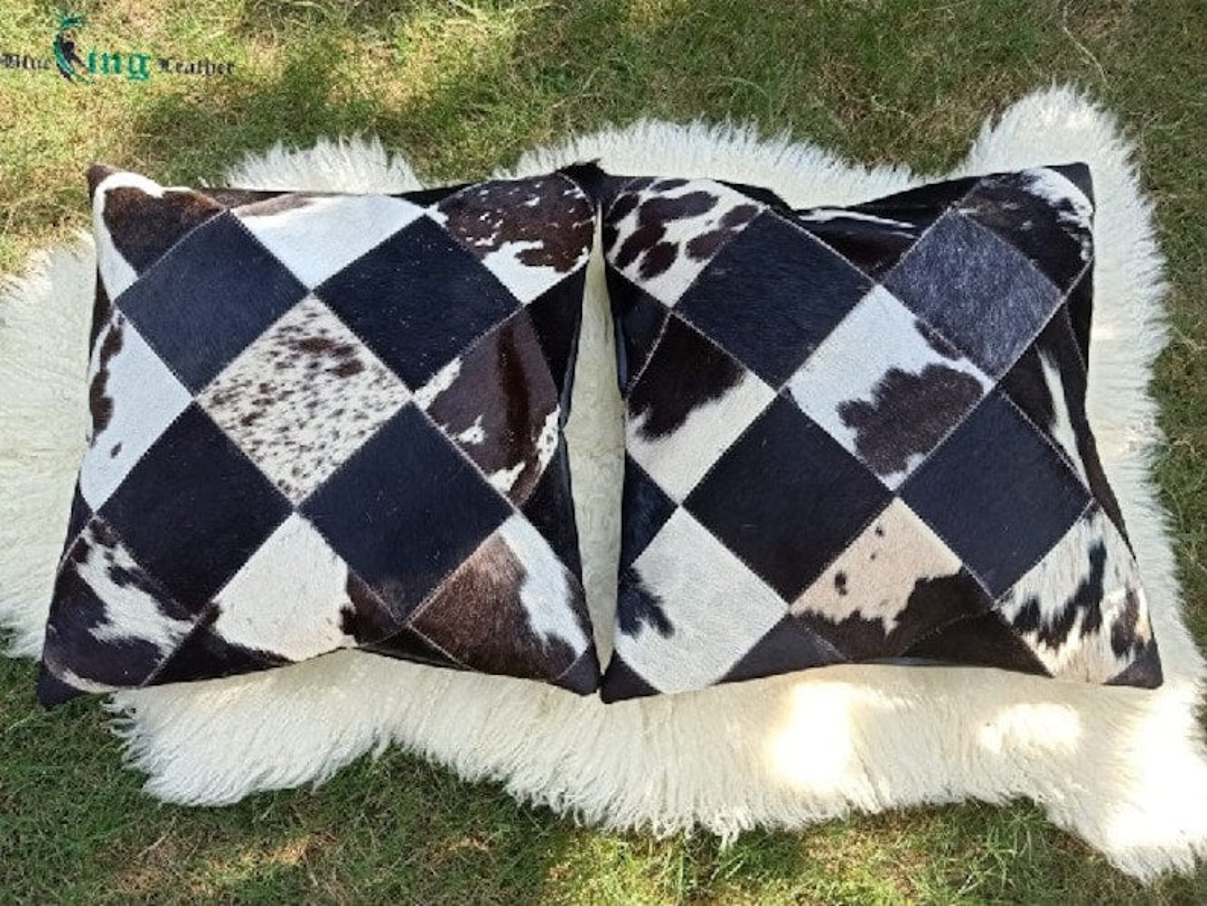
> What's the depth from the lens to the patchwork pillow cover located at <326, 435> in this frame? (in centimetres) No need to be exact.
130cm
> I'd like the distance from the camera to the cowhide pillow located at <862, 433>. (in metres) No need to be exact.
1.29m
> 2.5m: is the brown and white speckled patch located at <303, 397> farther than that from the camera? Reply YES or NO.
NO
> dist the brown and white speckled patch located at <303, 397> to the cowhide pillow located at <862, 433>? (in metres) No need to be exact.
0.44m
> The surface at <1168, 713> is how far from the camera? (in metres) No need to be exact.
1.47m
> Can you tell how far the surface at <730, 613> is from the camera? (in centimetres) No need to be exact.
131cm
